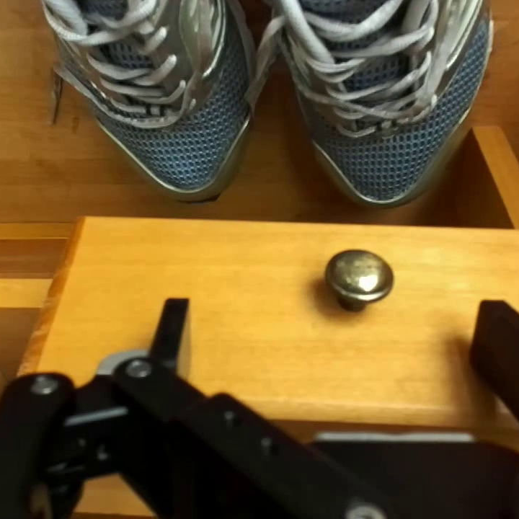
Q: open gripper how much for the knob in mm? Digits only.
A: 19
